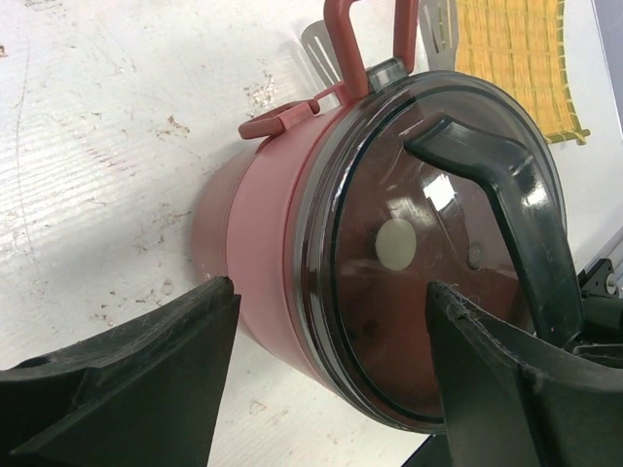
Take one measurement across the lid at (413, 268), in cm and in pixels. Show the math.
Real size: about 12.7 cm
Edge pixels: (369, 399), (478, 80)
Size in the image = sqrt((478 - 369)^2 + (399 - 80)^2) = 337 px
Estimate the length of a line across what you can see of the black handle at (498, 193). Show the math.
Real size: about 8.6 cm
Edge pixels: (444, 117), (582, 312)
Size in the image = sqrt((582 - 444)^2 + (312 - 117)^2) = 239 px
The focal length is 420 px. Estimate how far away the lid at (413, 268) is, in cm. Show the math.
Depth = focal length * real size / size in the image = 420 * 12.7 / 337 = 15.8 cm
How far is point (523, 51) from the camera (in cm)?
47.3
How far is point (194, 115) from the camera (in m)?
0.28
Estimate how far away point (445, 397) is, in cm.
12.0
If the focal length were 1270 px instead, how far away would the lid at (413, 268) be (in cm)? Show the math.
Depth = focal length * real size / size in the image = 1270 * 12.7 / 337 = 47.9 cm
